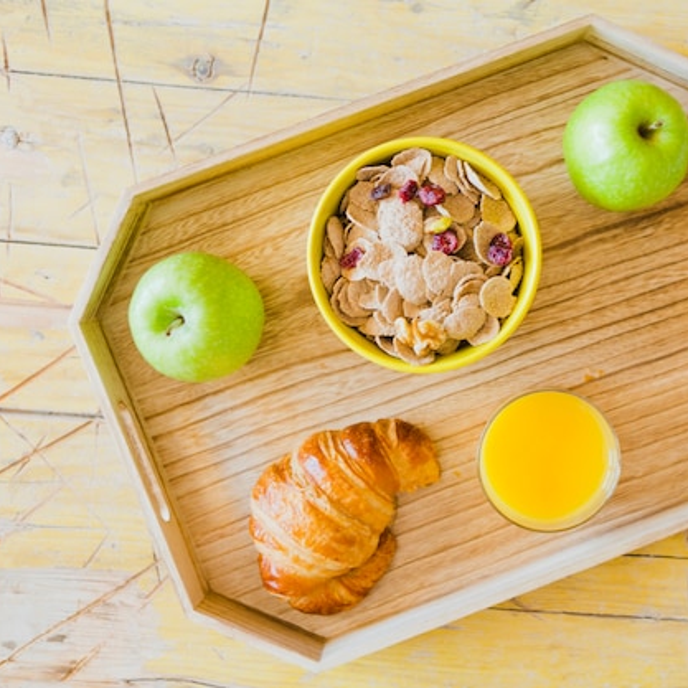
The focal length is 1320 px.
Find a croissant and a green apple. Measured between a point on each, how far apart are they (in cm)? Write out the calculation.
Croissant: pixel (335, 512), depth ~ 76.0 cm
Green apple: pixel (195, 317), depth ~ 73.4 cm
Gap in the image plane ~ 13.4 cm
Depth gap = 76.0 - 73.4 = 2.6 cm
Total distance = sqrt(gap in the image plane**2 + depth gap**2) = sqrt(13.4**2 + 2.6**2) = 13.6 cm
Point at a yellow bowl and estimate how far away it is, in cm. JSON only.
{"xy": [508, 197], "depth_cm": 75.1}
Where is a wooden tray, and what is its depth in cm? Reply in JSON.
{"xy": [588, 335], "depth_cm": 79.0}
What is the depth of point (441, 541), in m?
0.79
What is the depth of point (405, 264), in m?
0.74
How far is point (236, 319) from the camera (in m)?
0.74
